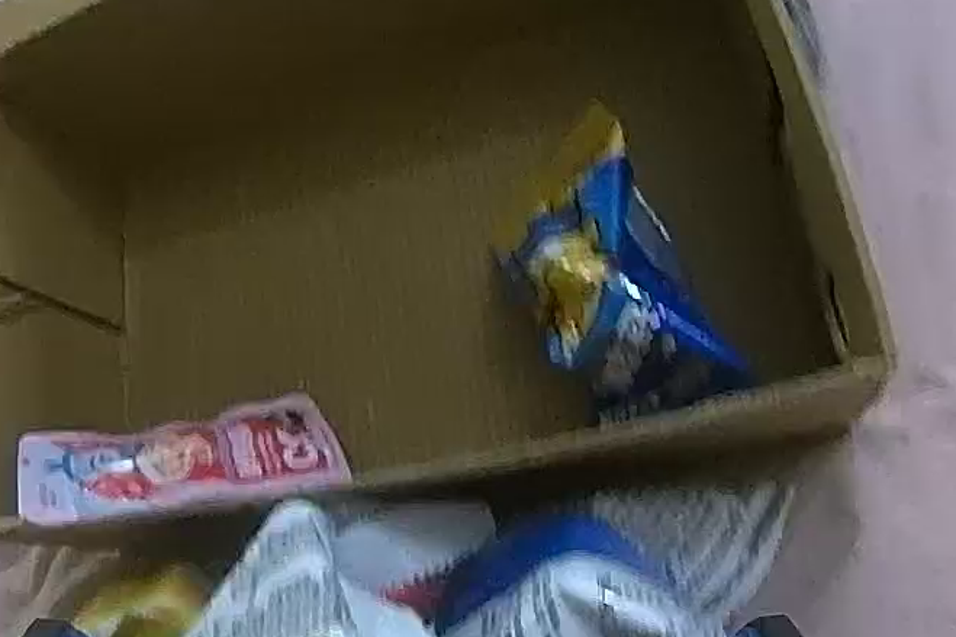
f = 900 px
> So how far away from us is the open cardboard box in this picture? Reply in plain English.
The open cardboard box has a depth from the camera of 13 in.
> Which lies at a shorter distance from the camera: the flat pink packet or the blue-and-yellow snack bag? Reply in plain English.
Depth-wise, of the flat pink packet and the blue-and-yellow snack bag, the nearer is the blue-and-yellow snack bag.
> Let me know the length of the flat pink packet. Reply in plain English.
Along its longest axis, the flat pink packet measures 4 in.
